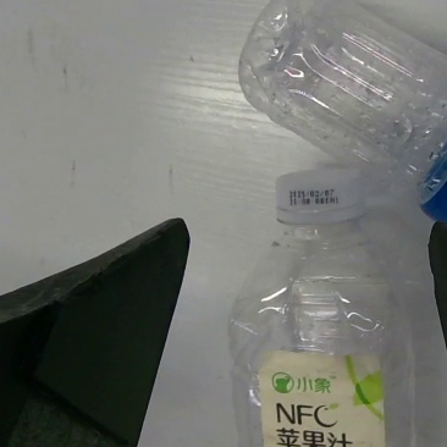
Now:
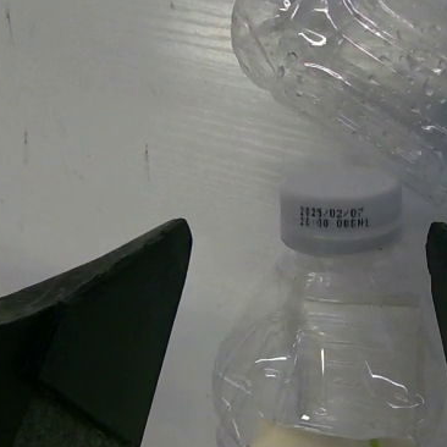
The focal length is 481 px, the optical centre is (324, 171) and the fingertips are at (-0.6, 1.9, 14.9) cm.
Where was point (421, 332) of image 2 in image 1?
[382, 281]
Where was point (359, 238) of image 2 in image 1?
[332, 211]
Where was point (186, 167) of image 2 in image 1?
[201, 181]
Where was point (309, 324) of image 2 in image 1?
[299, 276]
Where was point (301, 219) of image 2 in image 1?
[290, 200]
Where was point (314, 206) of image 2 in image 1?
[299, 189]
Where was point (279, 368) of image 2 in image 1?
[277, 312]
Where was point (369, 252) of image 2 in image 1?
[340, 221]
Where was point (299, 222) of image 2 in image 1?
[289, 203]
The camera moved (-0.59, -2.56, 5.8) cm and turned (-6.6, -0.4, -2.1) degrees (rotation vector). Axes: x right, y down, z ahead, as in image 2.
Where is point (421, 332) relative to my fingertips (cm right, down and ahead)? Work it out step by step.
Match in image 1: (382, 281)
Lens distortion: small
Without the rotation = (382, 281) rotated by (6.6, 0.4, 2.1) degrees = (381, 226)
Shift in y = 226 - 332 = -106 px
Pixels from centre = 226 - 171 = 55 px
Depth = (focal length * move down - pixels from centre * move ahead) / shift = (481 * (-2.56) - 55 * 5.8) / (-106) = (-1231.36 - 319) / (-106) = -1550.36 / (-106) = 14.6 cm
Right of the camera = (x - centre x) * depth / focal length = (421 - 324) * 14.6 / 481 = 2.9 cm
Down from the camera = (y - centre y) * depth / focal length = (332 - 171) * 14.6 / 481 = 4.9 cm
Offset = (right, down, depth) - fingertips = (2.9, 4.9, 14.6) - (-0.6, 1.9, 14.9) = (3.5, 3.0, -0.3) cm
Between the fingers? maybe
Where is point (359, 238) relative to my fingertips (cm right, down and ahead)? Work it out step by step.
Match in image 1: (332, 211)
Lens distortion: small
Without the rotation = (332, 211) rotated by (6.6, 0.4, 2.1) degrees = (335, 156)
Shift in y = 156 - 238 = -82 px
Pixels from centre = 156 - 171 = -15 px
Depth = (focal length * move down - pixels from centre * move ahead) / shift = (481 * (-2.56) - (-15) * 5.8) / (-82) = (-1231.36 - (-87)) / (-82) = -1144.36 / (-82) = 14.0 cm
Right of the camera = (x - centre x) * depth / focal length = (359 - 324) * 14.0 / 481 = 1.0 cm
Down from the camera = (y - centre y) * depth / focal length = (238 - 171) * 14.0 / 481 = 2.0 cm
Offset = (right, down, depth) - fingertips = (1.0, 2.0, 14.0) - (-0.6, 1.9, 14.9) = (1.6, 0.1, -0.9) cm
Between the fingers? yes
